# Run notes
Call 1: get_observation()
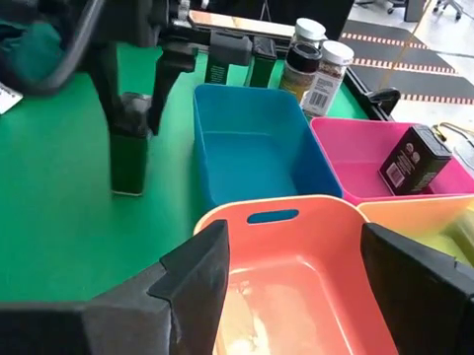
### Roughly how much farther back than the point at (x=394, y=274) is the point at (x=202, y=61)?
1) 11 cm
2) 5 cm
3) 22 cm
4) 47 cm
4

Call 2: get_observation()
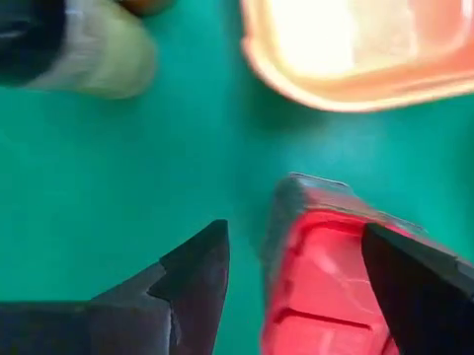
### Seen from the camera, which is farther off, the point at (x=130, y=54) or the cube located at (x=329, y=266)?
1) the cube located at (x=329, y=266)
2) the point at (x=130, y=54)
2

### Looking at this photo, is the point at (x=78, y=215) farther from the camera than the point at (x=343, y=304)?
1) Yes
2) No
1

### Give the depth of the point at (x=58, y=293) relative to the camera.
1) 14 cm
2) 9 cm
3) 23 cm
3

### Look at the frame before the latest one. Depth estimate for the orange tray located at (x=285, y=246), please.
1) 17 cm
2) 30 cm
2

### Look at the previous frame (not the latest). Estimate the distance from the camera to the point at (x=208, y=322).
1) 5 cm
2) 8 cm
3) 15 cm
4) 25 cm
2

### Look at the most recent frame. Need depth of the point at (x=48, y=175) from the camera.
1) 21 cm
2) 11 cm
1

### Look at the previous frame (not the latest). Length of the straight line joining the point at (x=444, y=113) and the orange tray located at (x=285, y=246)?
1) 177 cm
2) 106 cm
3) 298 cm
3

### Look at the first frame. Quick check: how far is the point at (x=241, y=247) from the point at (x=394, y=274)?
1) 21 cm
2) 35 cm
1

